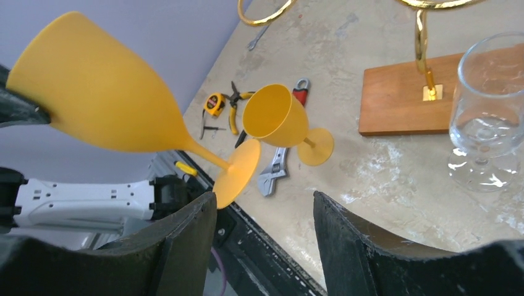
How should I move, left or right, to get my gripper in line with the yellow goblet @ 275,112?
To center on the yellow goblet @ 275,112, the arm must translate right.
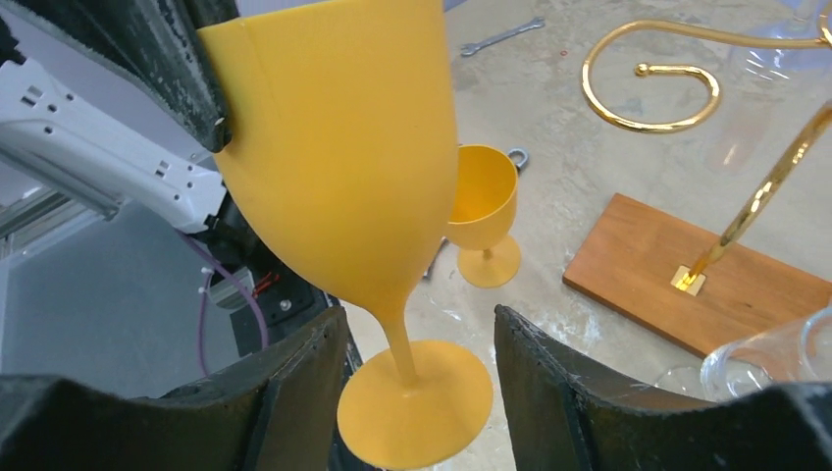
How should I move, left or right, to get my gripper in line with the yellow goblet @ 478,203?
To center on the yellow goblet @ 478,203, the arm must translate right.
